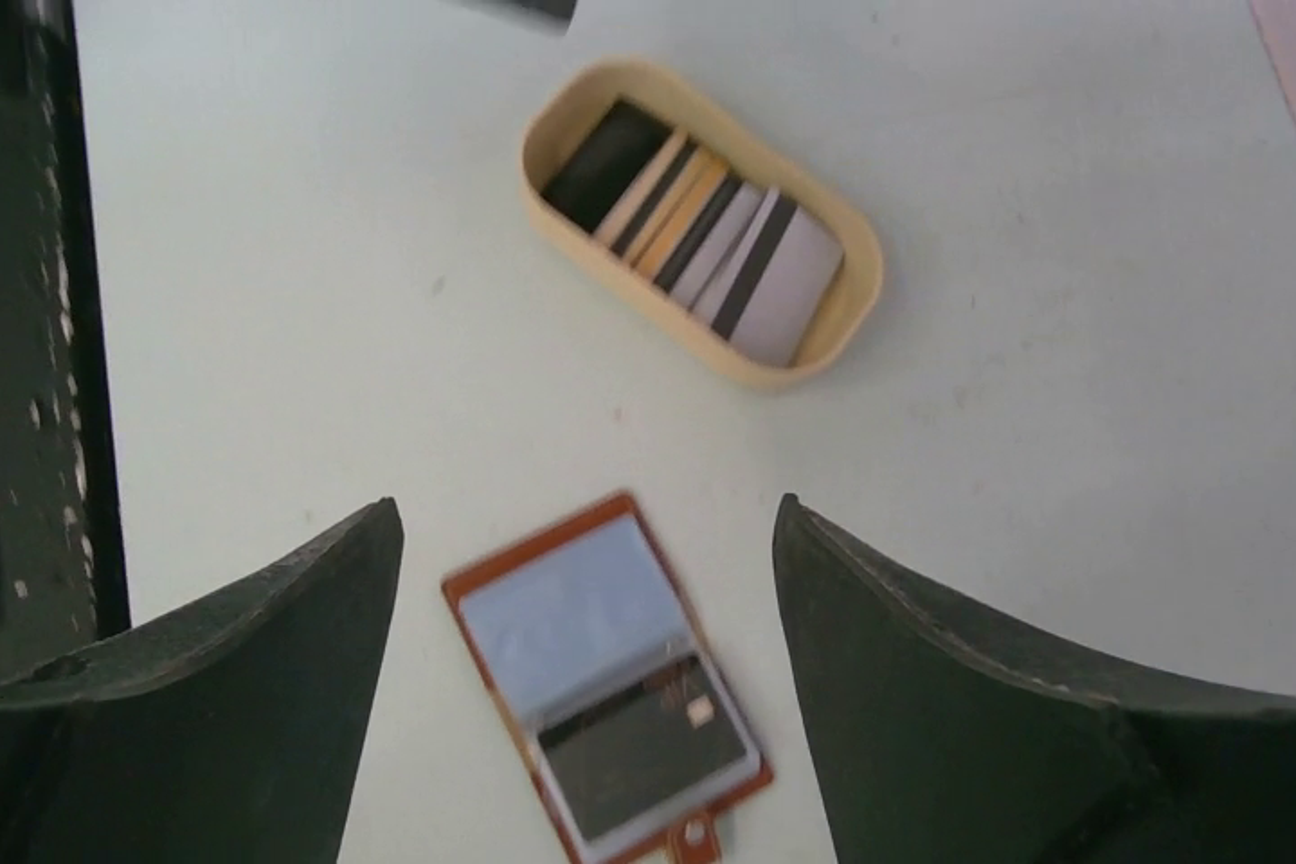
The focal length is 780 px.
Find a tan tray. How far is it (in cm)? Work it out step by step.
Location: (632, 80)
Edge pixels: (635, 306), (759, 140)
Apparent span = √((759 − 635)² + (306 − 140)²) = 207 px
True span ≈ 10.9 cm
Distance from the camera = focal length × true span ÷ apparent span = 780 × 10.9 ÷ 207 = 41.1 cm
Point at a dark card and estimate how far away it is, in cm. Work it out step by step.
Location: (652, 738)
Edge pixels: (560, 790), (724, 703)
Apparent span = √((724 − 560)² + (790 − 703)²) = 186 px
True span ≈ 8.5 cm
Distance from the camera = focal length × true span ÷ apparent span = 780 × 8.5 ÷ 186 = 35.6 cm
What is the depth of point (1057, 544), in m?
0.409
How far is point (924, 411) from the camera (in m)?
0.417
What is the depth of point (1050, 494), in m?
0.414
